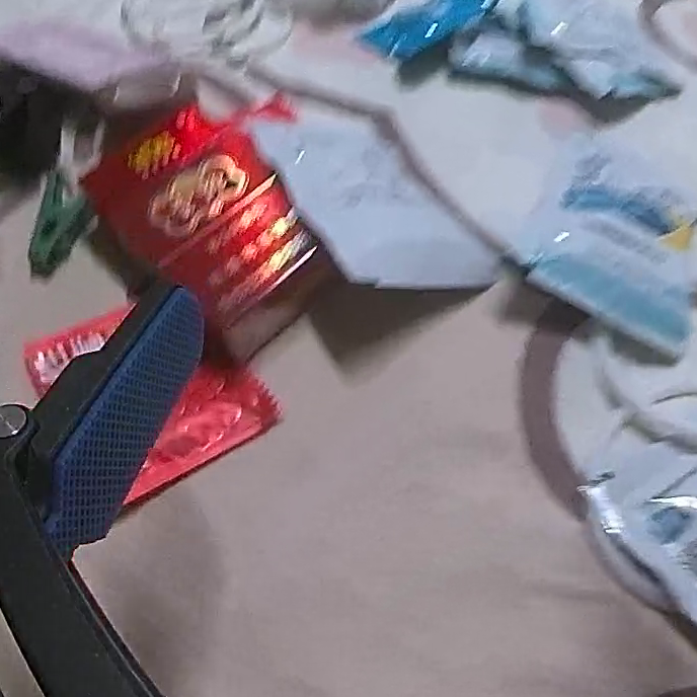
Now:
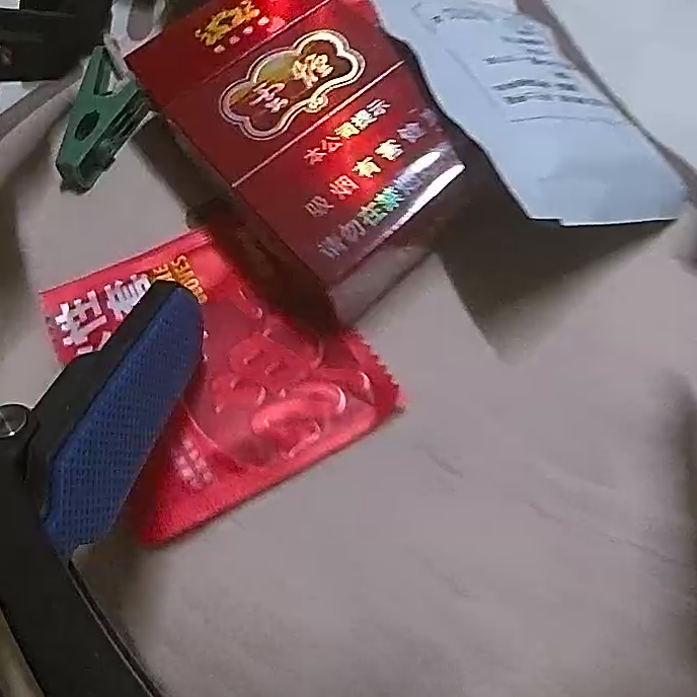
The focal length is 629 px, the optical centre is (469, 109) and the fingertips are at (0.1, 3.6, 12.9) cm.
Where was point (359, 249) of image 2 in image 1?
[242, 308]
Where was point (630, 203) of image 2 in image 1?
[441, 273]
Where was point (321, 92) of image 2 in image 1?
[218, 201]
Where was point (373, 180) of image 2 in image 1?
[253, 261]
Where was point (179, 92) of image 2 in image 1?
[116, 203]
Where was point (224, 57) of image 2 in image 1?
[149, 176]
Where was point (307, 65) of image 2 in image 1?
[208, 181]
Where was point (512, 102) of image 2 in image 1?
[351, 205]
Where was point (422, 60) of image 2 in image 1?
[289, 176]
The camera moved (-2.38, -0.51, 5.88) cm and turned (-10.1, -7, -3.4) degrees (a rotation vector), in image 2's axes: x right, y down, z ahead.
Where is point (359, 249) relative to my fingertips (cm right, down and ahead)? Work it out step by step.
Match in image 1: (242, 308)
Lens distortion: too large to triangulate
Estimated depth ≈ 11.8 cm
Right of the camera = (x − centre x) × depth ÷ focal length = (359 − 469) × 11.8 ÷ 629 = -2.1 cm
Down from the camera = (y − centre y) × depth ÷ focal length = (249 − 109) × 11.8 ÷ 629 = 2.6 cm
Offset = (right, down, depth) − fingertips = (-2.1, 2.6, 11.8) − (0.1, 3.6, 12.9) = (-2.2, -1.0, -1.1) cm
Between the fingers? maybe
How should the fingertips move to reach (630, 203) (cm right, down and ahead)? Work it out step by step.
Match in image 1: (441, 273)
Lens distortion: small
Without the rotation = (441, 273) rotated by (10.1, 7, 3.4) degrees = (512, 159)
Disparity in x = 512 − 630 = -118 px
Pixels from centre = 512 − 469 = 43 px
Depth = (focal length × move right − pixels from centre × move ahead) ÷ disparity = (629 × (-2.38) − 43 × 5.88) ÷ (-118) = (-1497.02 − 252.84) ÷ (-118) = -1749.86 ÷ (-118) = 14.8 cm
Right of the camera = (x − centre x) × depth ÷ focal length = (630 − 469) × 14.8 ÷ 629 = 3.8 cm
Down from the camera = (y − centre y) × depth ÷ focal length = (203 − 109) × 14.8 ÷ 629 = 2.2 cm
Offset = (right, down, depth) − fingertips = (3.8, 2.2, 14.8) − (0.1, 3.6, 12.9) = (3.7, -1.4, 1.9) cm
Between the fingers? no
